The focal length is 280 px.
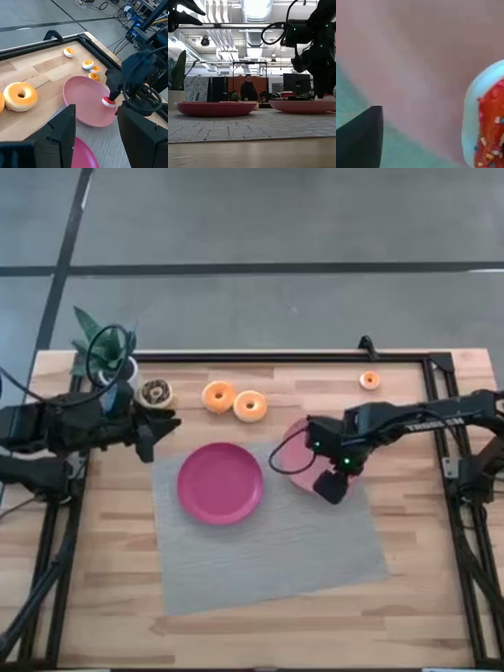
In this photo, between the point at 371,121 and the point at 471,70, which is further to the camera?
the point at 471,70

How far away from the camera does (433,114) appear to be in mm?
125

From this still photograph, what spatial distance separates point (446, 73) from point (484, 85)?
0.101 ft

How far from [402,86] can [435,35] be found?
2.6cm

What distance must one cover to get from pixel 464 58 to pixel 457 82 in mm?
11

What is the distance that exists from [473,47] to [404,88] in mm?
34

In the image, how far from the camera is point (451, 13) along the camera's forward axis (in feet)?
0.388

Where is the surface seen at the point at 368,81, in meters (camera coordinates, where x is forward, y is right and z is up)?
(0.122, -0.022, 0.001)

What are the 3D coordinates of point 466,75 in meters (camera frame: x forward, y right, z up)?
(0.124, 0.020, 0.004)

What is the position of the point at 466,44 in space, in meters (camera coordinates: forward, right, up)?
(0.121, 0.020, 0.017)

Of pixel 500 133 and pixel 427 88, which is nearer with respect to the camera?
pixel 500 133

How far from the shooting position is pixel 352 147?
0.072 metres

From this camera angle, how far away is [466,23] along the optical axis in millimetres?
119

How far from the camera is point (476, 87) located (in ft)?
0.323

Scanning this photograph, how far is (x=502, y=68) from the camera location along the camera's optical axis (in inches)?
3.75

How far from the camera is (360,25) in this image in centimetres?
11.8

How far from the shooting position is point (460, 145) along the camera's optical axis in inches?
5.05

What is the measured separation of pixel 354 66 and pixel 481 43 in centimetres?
5.5

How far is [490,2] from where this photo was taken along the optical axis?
116 millimetres

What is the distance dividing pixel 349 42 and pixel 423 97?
0.129 ft

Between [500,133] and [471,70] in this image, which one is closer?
[500,133]
